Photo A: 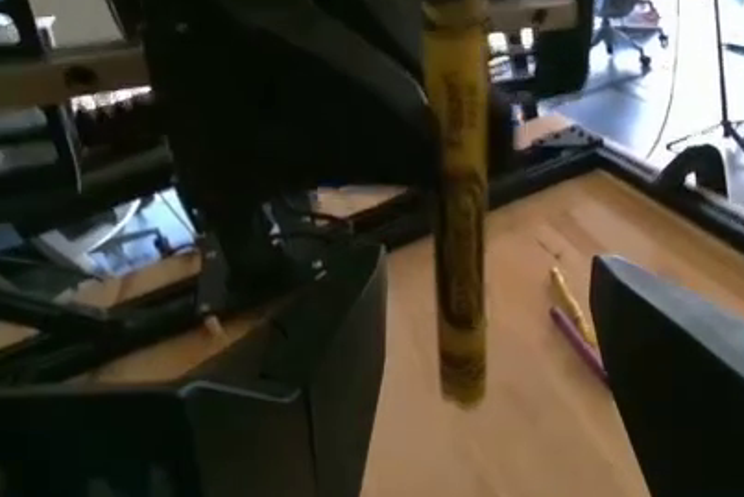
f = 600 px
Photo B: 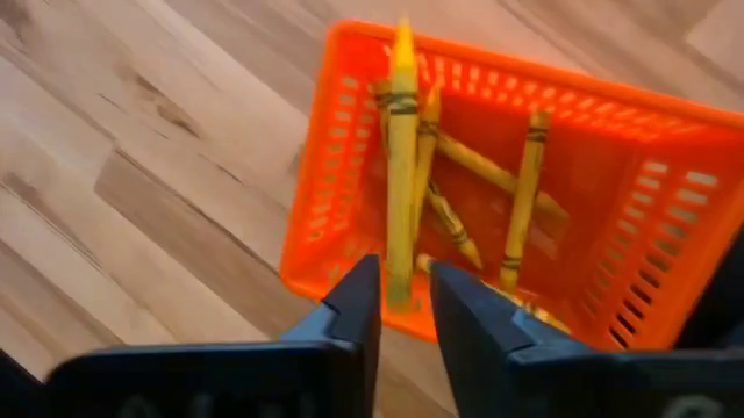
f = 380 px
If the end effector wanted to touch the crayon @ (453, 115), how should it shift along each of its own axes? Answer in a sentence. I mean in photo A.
Go 1.0 cm to the left, 3.3 cm up and 1.2 cm back.

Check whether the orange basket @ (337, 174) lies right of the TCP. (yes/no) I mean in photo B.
no

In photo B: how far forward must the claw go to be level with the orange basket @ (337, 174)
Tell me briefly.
Approximately 7.0 cm.

